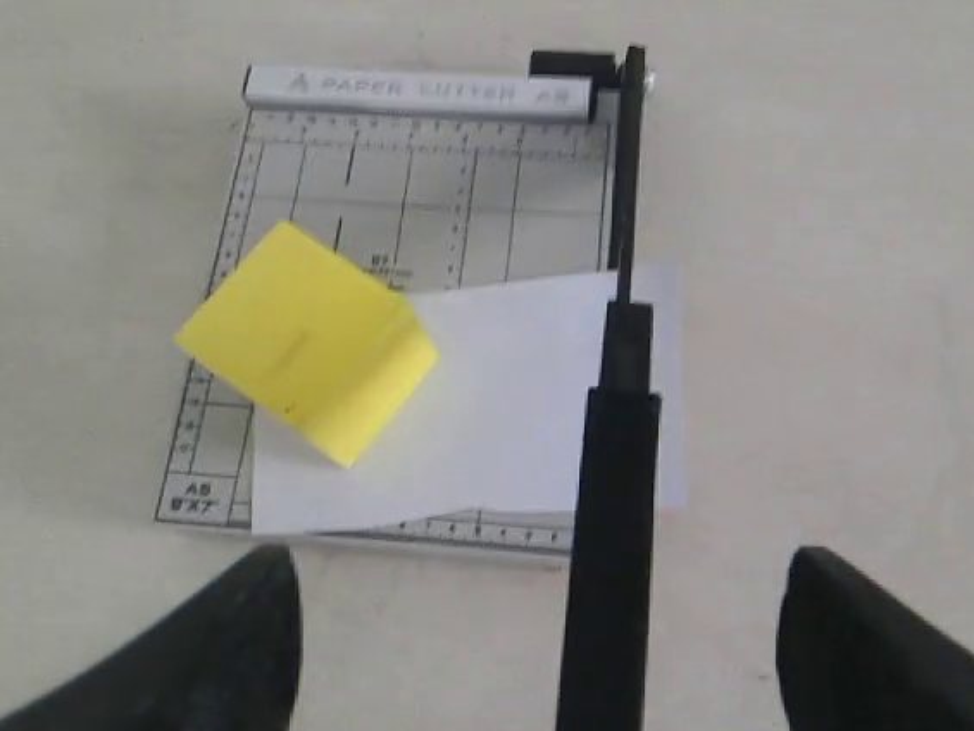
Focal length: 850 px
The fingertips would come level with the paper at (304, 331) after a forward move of 18.4 cm.
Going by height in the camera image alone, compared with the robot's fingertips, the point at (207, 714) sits lower.
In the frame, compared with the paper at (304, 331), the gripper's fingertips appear lower.
